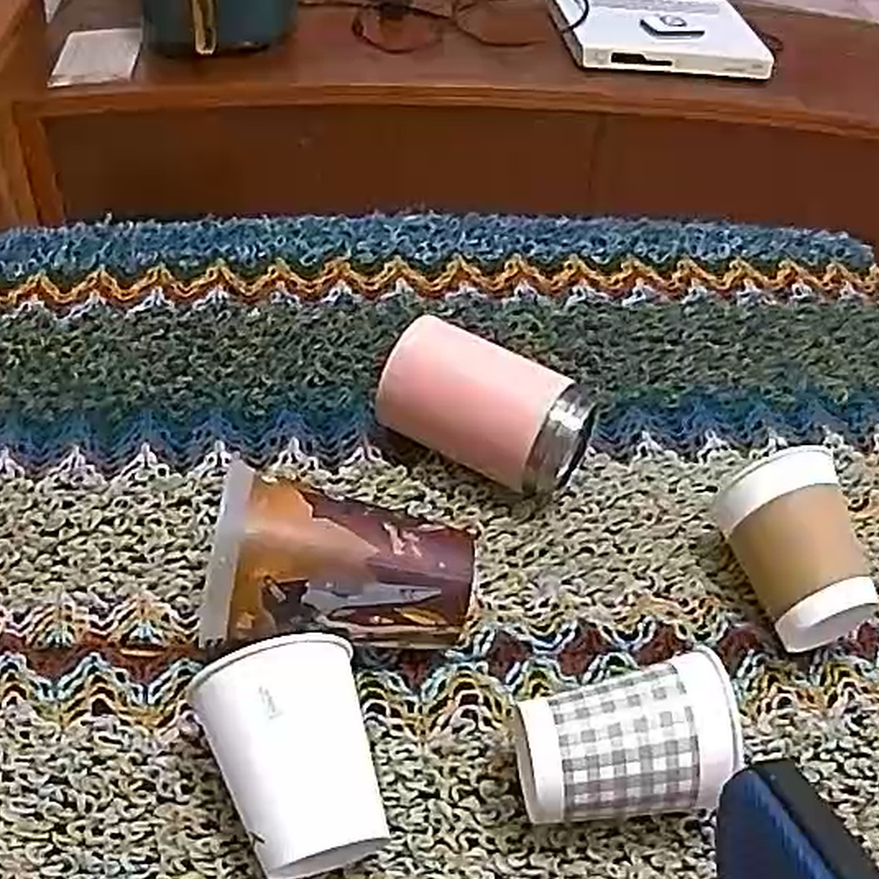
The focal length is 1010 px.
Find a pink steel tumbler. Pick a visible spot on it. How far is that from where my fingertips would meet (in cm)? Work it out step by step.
Where the fingertips would meet: at (298, 749), depth ≈ 13.1 cm
Pink steel tumbler: at (482, 403), depth ≈ 49.6 cm
Forward = object depth − fingertip depth = 49.6 − 13.1 = 36.5 cm
Right of the fingertips ≈ 9.0 cm
Down from the fingertips ≈ -7.6 cm
Straight-line distance = √(forward² + right² + down²) = √(36.5² + 9.0² + (-7.6)²) = 38.4 cm
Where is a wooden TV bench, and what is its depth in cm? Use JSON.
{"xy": [544, 128], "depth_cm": 137.8}
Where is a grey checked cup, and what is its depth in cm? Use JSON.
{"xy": [630, 740], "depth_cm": 37.4}
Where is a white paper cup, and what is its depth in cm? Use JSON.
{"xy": [293, 753], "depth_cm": 38.0}
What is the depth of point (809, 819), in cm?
9.3
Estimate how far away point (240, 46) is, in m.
1.387
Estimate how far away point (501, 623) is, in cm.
47.4
